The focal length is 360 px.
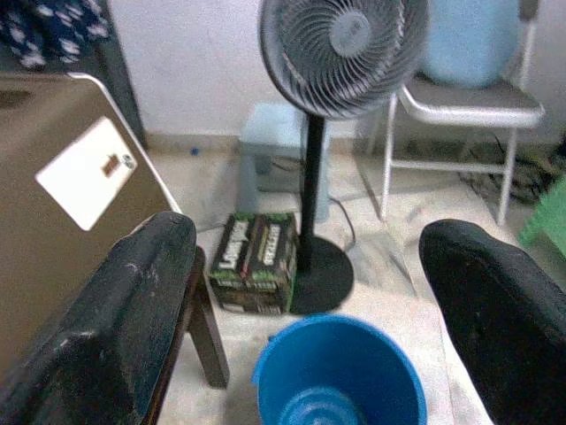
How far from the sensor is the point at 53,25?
0.773 metres

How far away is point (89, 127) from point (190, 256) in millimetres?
247

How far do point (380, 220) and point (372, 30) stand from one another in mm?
769

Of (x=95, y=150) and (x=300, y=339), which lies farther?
(x=300, y=339)

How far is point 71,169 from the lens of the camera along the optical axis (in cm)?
26.5

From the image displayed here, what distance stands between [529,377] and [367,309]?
93.4 centimetres

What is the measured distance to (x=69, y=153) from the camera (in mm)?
267

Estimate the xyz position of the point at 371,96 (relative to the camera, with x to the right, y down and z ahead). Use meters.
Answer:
(0.140, -0.188, 0.573)

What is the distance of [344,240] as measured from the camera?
44.59 inches

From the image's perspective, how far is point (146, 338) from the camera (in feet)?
0.231

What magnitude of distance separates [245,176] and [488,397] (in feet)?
3.588

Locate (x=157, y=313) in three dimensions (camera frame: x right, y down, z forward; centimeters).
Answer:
(-2.7, 2.1, 7.6)

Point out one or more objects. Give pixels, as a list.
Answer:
- dark wooden stool [199,310]

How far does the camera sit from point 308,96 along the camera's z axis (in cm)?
56.2

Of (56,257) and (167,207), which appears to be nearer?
(56,257)

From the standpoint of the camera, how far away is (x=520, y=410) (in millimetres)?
65

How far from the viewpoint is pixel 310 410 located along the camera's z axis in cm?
77.1

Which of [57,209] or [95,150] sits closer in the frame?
[57,209]
